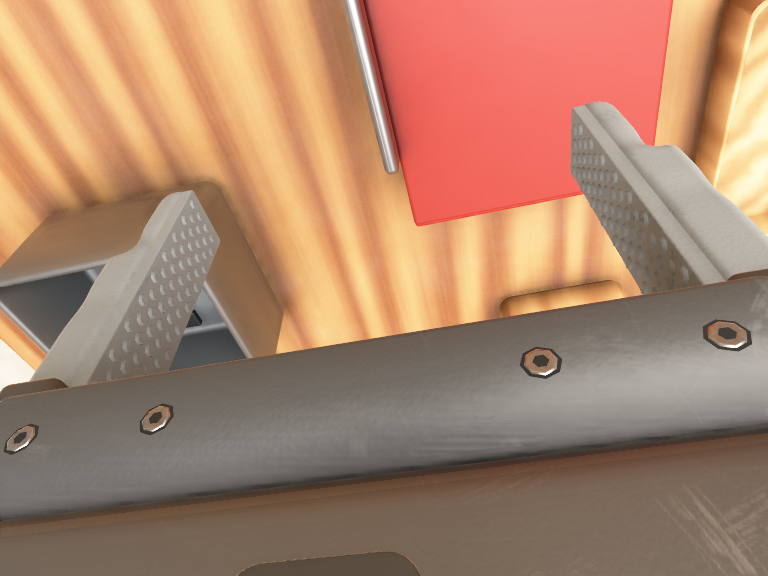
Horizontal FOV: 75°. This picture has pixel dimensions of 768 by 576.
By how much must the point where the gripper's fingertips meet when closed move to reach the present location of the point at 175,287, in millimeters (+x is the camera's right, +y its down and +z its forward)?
(-53, 32, -19)

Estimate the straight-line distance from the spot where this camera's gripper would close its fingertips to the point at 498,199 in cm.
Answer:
16.2

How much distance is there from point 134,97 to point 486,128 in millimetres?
217

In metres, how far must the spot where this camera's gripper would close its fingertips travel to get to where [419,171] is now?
0.139

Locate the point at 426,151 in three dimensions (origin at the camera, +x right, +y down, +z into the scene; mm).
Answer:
(23, -75, 274)

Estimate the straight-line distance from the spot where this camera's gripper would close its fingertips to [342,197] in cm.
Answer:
21.5

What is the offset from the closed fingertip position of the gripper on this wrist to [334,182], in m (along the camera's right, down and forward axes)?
(-0.033, -0.042, 0.202)

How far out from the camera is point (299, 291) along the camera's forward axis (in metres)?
0.418

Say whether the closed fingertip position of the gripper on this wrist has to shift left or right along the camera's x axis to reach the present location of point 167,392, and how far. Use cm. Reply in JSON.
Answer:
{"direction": "left", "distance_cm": 2.9}

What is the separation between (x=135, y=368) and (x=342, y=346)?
0.214 ft

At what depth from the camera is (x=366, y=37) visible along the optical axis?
0.728ft

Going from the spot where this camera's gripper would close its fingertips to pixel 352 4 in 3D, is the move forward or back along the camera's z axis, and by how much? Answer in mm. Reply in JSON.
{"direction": "forward", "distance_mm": 63}

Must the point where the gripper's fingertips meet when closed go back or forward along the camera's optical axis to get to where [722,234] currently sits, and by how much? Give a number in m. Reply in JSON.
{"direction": "back", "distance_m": 0.063}

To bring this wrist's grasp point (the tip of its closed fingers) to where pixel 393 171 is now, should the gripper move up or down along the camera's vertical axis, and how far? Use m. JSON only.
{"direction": "up", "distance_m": 0.029}

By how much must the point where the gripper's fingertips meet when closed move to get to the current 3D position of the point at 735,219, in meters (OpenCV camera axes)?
(0.063, 0.020, -0.061)

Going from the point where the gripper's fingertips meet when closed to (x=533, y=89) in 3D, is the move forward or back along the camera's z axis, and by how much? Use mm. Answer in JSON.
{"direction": "forward", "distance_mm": 103}

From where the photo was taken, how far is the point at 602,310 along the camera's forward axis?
6.4 cm

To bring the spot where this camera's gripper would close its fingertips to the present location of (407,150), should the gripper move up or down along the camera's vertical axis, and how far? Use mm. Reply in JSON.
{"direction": "up", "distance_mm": 43}

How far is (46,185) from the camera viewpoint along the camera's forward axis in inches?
13.84

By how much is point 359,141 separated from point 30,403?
28.3 cm
